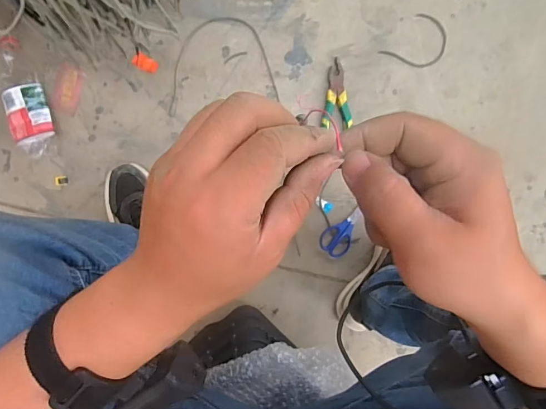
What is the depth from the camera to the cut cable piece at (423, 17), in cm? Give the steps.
Edges: (400, 62), (441, 22)
Physical size parallel to the image plane ≈ 11.2 cm
Size in pixels = sqrt((441 - 400)^2 + (62 - 22)^2) = 57 px
Focal length ≈ 380 px
Distance = focal length * physical size / size in pixels = 380 * 11.2 / 57 = 74.7 cm
